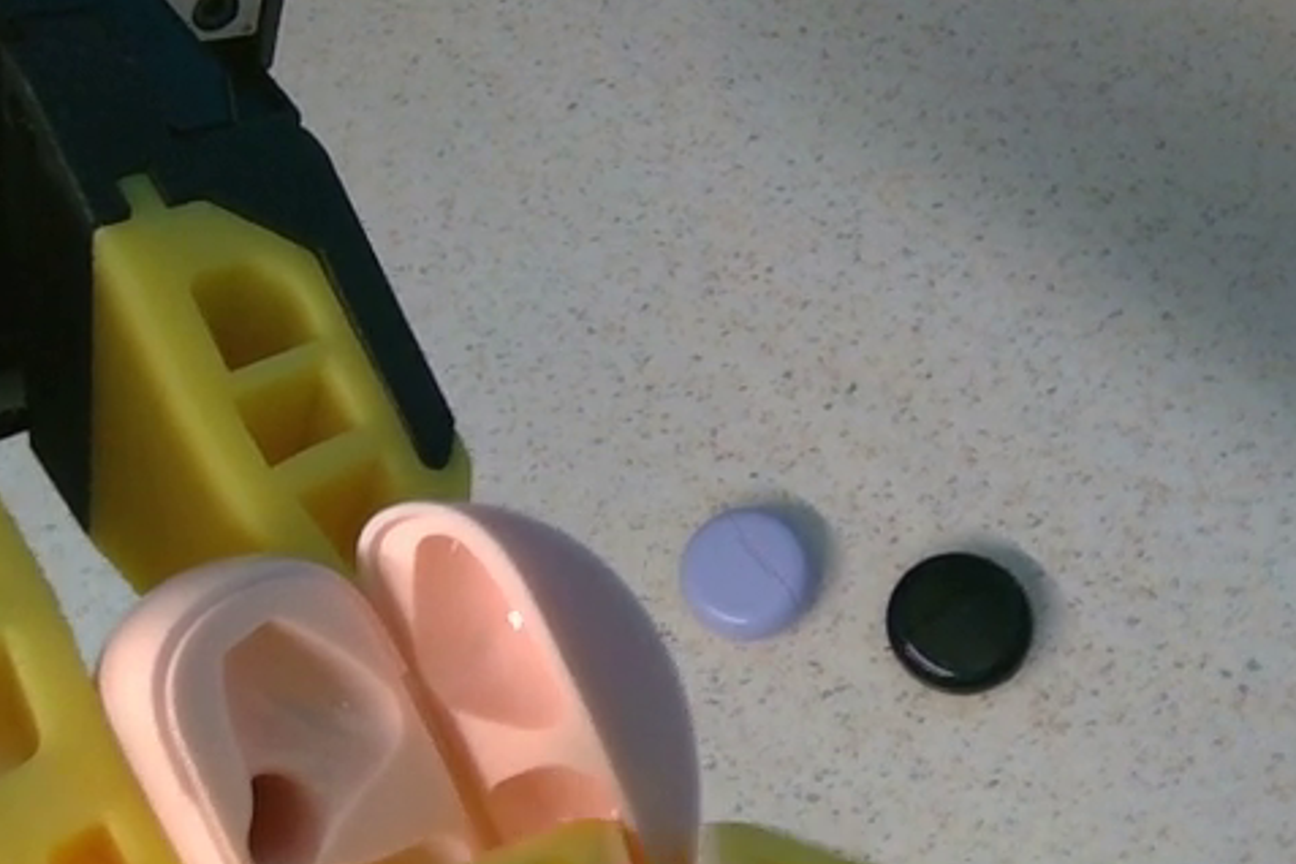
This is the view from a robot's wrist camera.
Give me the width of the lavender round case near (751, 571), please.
4.6 cm.
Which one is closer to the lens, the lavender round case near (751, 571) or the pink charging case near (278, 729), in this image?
The pink charging case.
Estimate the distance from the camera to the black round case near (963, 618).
35.8 cm.
